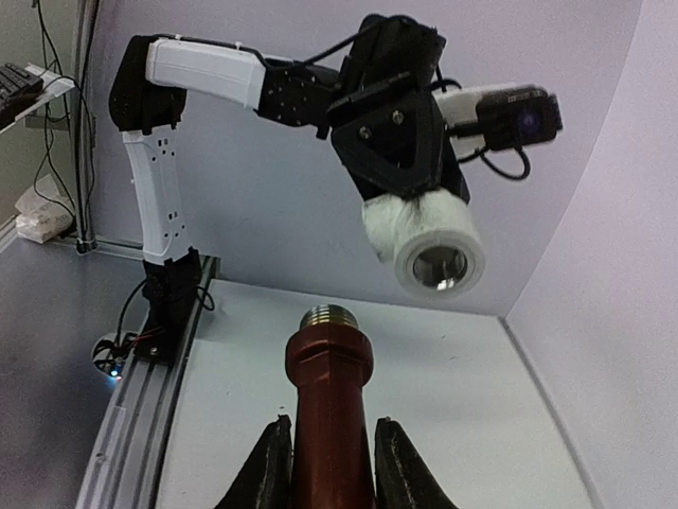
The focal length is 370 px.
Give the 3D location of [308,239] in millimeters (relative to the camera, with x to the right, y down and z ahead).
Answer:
(-46, -33, 744)

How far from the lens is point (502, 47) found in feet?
1.844

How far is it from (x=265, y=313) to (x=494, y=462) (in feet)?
1.665

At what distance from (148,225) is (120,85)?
0.198m

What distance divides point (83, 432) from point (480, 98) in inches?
23.20

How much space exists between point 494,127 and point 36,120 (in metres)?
0.856

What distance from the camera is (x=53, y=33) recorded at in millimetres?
484

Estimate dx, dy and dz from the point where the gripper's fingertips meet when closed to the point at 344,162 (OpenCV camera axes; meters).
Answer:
(0.005, -0.103, 0.108)

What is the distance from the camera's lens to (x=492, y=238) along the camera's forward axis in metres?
0.778

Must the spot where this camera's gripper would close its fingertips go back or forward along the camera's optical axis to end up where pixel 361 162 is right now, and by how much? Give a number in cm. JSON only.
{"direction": "forward", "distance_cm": 9.5}

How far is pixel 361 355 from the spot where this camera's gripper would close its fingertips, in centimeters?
2.5

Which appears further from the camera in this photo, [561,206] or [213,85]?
[561,206]

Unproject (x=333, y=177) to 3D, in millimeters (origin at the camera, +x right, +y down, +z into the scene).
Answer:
(3, -146, 680)

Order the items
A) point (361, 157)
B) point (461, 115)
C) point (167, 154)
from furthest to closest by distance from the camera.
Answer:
point (167, 154)
point (461, 115)
point (361, 157)

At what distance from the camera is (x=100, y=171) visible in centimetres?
63.9

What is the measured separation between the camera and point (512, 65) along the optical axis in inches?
22.85

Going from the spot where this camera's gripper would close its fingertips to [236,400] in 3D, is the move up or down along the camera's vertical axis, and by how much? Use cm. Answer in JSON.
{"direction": "down", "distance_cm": 17.3}

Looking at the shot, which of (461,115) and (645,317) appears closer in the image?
(461,115)

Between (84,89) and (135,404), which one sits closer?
(135,404)

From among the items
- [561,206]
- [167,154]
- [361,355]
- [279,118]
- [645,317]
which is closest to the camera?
[361,355]

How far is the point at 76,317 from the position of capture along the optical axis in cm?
54.4

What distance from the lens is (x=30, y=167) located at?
0.641 meters

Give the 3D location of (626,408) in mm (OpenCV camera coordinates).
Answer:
(541, 281, 475)

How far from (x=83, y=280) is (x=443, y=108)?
0.717 metres

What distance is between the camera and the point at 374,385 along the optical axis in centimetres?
61.2

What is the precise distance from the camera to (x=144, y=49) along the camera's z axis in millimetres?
338

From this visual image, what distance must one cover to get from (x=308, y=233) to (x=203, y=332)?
0.932ft
